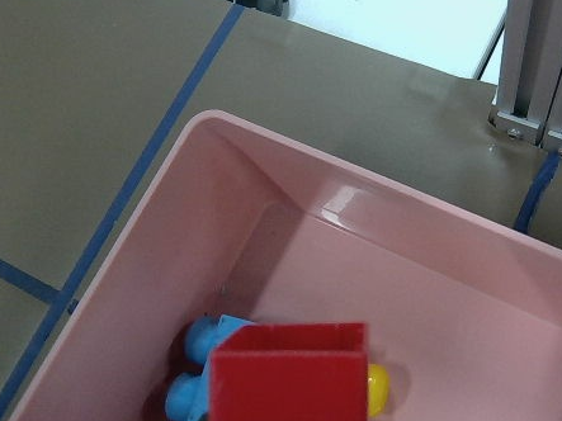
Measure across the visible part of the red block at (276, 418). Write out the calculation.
Physical size ≈ 3.2 cm
Opposite edges: (209, 418), (365, 418)
Size in the image = 365 - 209 = 156 px
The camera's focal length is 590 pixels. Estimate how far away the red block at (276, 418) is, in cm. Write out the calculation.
Depth = focal length * physical size / size in the image = 590 * 3.2 / 156 = 12.1 cm
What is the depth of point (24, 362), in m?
0.38
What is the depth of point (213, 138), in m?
0.30
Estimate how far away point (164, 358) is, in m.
0.34
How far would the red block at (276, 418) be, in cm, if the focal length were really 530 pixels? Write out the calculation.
Depth = focal length * physical size / size in the image = 530 * 3.2 / 156 = 10.9 cm
